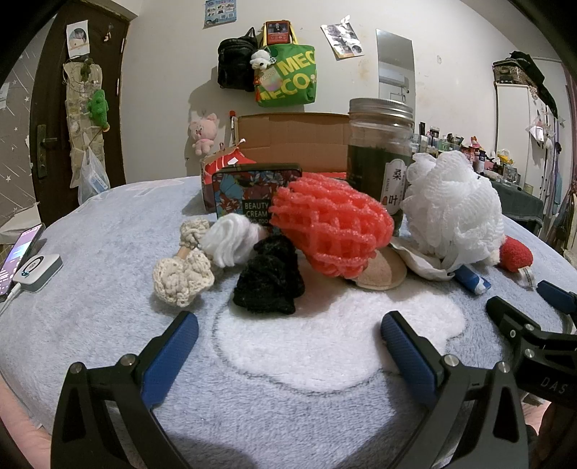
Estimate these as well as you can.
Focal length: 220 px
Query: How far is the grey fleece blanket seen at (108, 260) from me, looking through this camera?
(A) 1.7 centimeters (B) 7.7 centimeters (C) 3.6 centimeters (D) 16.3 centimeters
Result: D
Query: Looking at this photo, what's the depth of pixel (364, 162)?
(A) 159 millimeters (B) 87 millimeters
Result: A
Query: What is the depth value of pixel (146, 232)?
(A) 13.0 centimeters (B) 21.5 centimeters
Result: B
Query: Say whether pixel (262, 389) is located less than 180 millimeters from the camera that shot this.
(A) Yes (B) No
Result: A
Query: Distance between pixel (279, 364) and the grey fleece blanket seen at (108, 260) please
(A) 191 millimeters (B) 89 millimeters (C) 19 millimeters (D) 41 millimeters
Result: A
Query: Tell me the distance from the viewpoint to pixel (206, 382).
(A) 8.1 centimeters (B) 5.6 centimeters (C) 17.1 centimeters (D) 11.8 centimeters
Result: A
